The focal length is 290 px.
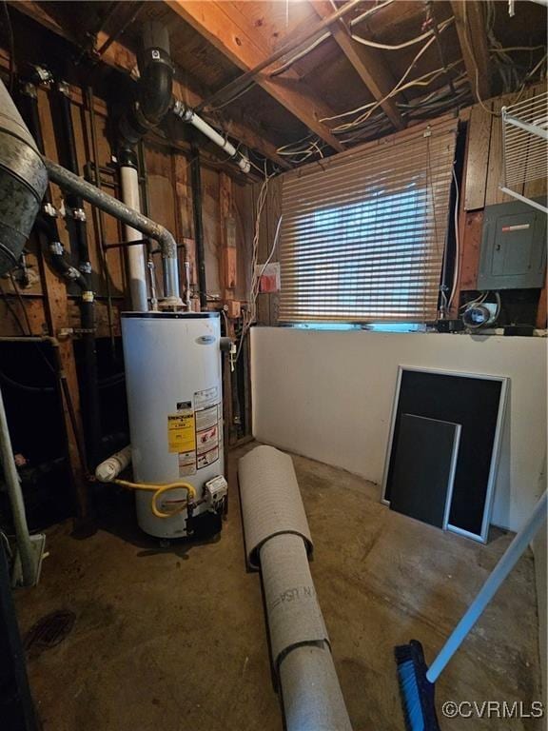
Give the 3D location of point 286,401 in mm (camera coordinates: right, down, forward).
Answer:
(113, 313, 2557)

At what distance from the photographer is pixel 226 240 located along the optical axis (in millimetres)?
2482

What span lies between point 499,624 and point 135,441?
1.76 metres

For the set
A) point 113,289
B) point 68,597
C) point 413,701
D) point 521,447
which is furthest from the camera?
point 113,289

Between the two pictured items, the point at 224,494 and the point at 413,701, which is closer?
the point at 413,701

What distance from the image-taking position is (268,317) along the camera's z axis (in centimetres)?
271

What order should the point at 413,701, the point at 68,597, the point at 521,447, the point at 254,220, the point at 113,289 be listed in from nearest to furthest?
the point at 413,701 → the point at 68,597 → the point at 521,447 → the point at 113,289 → the point at 254,220

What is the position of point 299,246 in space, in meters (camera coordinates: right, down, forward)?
(0.21, -0.99, 2.40)

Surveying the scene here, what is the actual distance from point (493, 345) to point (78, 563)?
8.00ft

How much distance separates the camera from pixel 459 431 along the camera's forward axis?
1.67 m

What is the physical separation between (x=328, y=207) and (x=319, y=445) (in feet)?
6.14

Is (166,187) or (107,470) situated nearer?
(107,470)

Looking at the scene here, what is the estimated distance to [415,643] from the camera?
1.05 metres

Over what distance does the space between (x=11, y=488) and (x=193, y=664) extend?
0.89 m

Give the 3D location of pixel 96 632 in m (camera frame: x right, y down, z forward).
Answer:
(-0.69, 1.03, 1.13)

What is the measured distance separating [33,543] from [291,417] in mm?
1792

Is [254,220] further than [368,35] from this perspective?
Yes

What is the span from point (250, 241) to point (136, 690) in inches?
112

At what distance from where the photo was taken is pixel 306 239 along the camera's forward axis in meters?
2.36

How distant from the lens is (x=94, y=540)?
1577 millimetres

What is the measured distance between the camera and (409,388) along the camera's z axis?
1883 millimetres

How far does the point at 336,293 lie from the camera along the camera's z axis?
2.26 meters

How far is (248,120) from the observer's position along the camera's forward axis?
2090 mm
